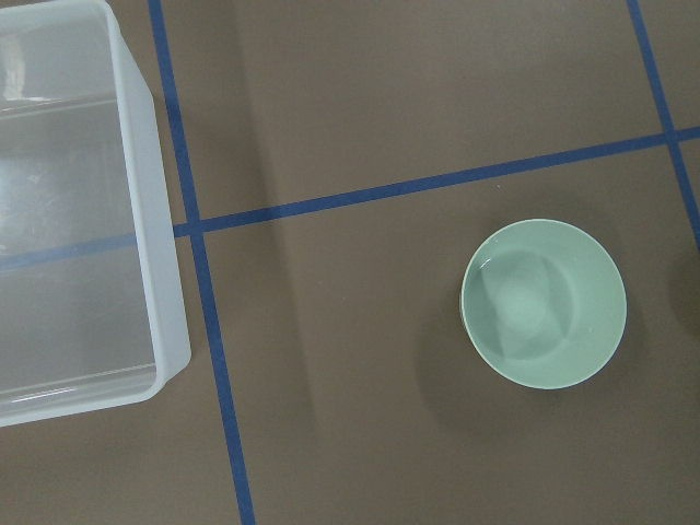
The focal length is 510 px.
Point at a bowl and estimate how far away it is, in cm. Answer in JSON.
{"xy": [543, 303], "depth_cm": 39.8}
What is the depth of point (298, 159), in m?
0.400
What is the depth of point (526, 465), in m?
0.386
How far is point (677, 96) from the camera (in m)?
0.429
